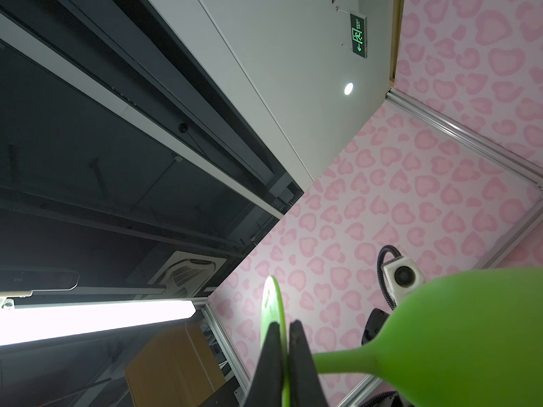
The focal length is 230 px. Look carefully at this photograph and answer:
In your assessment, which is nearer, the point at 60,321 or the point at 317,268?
the point at 60,321

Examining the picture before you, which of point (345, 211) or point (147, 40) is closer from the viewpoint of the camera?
point (345, 211)

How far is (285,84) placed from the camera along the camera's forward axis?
6.491 feet

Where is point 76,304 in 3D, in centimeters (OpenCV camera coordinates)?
(-43.2, 21.1, 53.6)

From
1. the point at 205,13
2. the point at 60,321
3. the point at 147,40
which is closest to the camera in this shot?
the point at 60,321

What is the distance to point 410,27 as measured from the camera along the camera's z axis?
62.2cm

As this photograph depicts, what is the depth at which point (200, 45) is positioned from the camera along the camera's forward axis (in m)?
1.444

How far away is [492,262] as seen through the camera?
593mm

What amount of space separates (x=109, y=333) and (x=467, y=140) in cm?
110.2

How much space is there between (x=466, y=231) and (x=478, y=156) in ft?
0.756

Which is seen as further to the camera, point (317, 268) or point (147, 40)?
point (147, 40)

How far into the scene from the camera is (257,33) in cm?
158.7

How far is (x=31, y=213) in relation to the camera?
164.1 cm

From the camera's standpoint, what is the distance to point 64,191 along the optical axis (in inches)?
88.41

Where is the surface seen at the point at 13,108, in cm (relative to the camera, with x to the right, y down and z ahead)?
(-182.2, -62.8, 173.6)

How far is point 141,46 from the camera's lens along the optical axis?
5.408 ft

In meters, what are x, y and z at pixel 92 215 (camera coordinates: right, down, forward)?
(-1.458, 0.091, 1.972)

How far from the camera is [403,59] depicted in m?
0.716

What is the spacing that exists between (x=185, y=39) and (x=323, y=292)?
4.876ft

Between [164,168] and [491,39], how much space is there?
2.824m

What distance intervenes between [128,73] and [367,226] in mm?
2158

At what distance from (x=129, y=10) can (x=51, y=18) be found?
19.60 inches

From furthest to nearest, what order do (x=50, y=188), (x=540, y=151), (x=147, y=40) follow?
(x=50, y=188)
(x=147, y=40)
(x=540, y=151)
